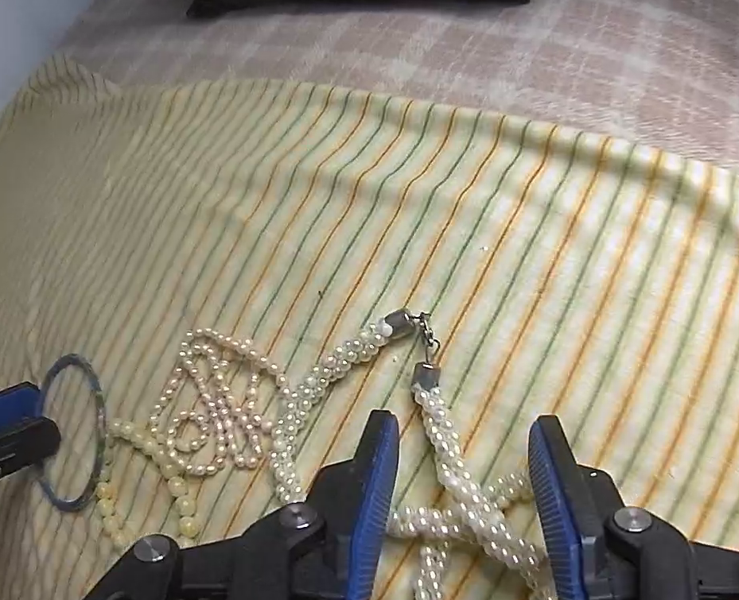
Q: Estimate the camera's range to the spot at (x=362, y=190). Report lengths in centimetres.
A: approx. 17.8 centimetres
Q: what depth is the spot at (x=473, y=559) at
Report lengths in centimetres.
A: approx. 12.5 centimetres
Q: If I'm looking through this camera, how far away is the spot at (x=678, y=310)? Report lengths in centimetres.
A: approx. 12.7 centimetres
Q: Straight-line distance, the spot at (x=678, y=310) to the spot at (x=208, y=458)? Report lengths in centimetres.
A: approx. 16.7 centimetres
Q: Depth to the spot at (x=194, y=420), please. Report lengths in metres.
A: approx. 0.172 metres
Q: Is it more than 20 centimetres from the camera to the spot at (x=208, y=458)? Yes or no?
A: no
